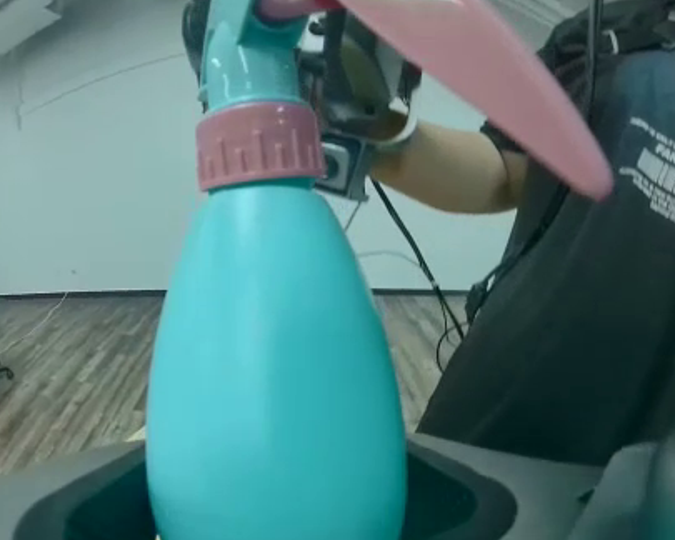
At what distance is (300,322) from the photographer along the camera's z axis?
0.370 ft

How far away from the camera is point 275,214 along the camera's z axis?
4.71 inches

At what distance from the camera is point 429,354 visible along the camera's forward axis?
2.131 m

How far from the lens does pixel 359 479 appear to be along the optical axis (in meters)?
0.104

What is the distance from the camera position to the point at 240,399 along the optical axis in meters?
0.097

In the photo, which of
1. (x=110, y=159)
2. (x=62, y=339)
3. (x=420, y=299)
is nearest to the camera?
(x=62, y=339)

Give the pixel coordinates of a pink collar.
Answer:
(260, 150)

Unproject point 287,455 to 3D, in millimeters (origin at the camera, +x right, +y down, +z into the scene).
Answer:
(-20, 86, 96)

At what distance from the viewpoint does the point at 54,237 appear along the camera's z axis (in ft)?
6.355

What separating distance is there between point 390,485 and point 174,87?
2.968m

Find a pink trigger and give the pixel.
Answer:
[442, 30]

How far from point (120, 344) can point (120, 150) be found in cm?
197.9

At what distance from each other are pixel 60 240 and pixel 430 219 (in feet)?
14.596

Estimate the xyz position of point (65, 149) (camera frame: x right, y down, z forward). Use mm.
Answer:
(-2820, -1508, 1686)

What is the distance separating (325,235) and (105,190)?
3179 millimetres

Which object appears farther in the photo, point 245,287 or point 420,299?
point 420,299

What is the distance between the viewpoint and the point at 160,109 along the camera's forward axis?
1.881 meters

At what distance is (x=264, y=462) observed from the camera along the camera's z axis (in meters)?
0.094

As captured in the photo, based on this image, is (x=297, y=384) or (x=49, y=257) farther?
(x=49, y=257)
